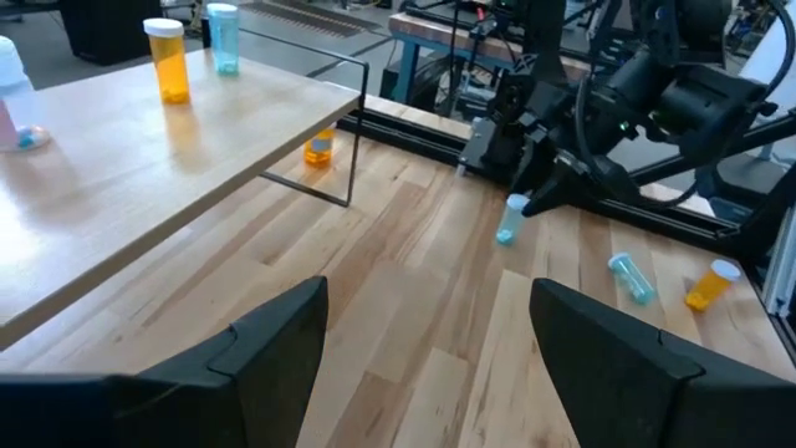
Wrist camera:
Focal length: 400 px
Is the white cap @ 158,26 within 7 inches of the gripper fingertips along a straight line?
No.
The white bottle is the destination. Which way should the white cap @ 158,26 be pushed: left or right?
Left.
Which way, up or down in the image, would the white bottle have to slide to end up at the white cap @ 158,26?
Up.
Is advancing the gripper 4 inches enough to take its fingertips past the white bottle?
No.
